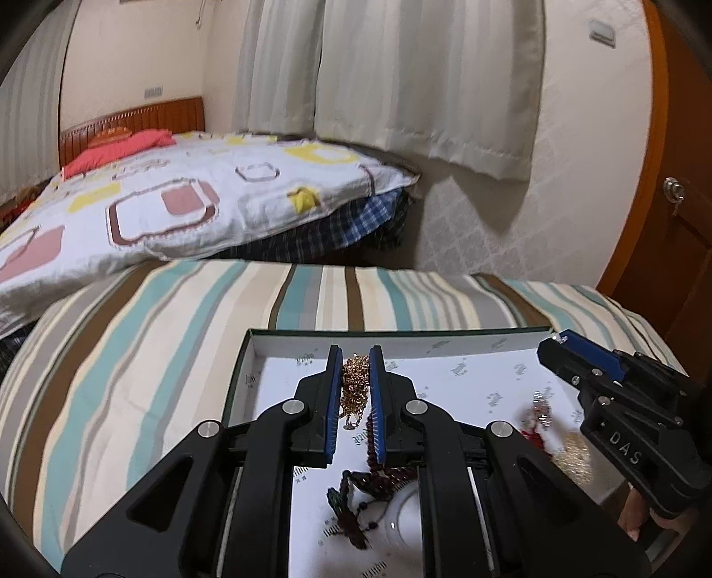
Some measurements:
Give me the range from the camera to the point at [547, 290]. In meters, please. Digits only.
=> 0.44
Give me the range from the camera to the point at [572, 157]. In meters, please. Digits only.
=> 0.53
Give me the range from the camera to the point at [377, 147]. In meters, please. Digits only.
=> 0.83
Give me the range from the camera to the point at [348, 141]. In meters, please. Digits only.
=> 0.94
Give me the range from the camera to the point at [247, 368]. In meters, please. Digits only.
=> 0.21
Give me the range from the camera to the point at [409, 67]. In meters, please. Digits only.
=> 0.63
